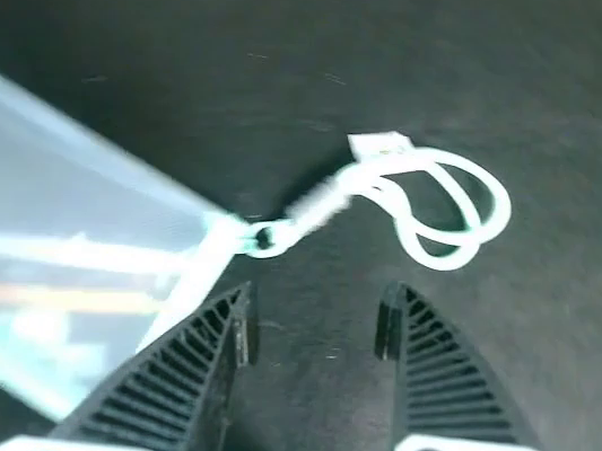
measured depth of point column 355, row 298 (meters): 0.29
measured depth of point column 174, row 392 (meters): 0.09
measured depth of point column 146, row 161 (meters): 0.28
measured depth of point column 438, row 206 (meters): 0.29
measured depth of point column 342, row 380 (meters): 0.28
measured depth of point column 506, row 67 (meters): 0.29
